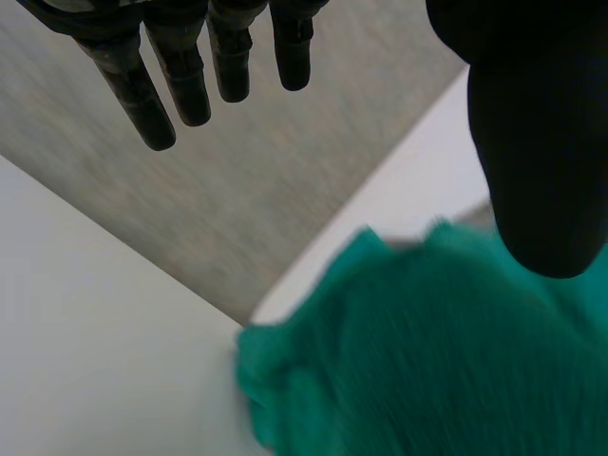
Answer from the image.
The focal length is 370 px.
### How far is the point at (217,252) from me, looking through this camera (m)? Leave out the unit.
0.549

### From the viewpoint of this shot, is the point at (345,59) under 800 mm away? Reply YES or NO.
YES.

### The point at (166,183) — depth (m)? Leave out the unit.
0.509

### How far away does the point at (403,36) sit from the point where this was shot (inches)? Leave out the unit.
21.5

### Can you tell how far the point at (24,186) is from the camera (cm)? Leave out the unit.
44.1

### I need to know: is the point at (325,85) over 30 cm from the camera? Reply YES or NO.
YES.

